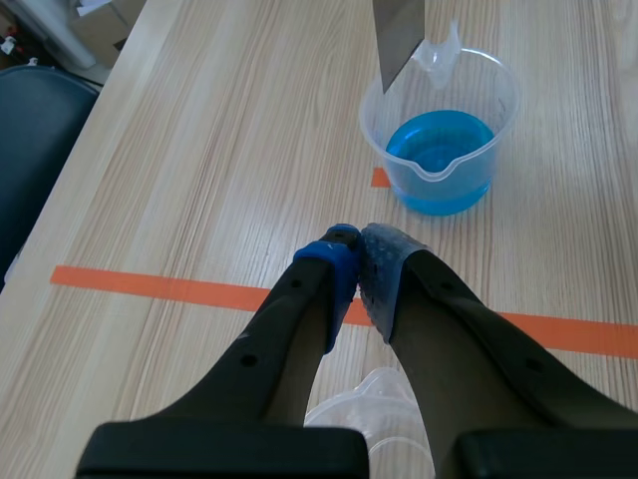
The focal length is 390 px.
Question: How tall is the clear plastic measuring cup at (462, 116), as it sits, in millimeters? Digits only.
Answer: 88

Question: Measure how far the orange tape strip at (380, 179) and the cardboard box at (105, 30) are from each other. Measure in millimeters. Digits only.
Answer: 2055

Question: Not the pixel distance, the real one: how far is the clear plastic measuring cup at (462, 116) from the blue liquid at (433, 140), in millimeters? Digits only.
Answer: 26

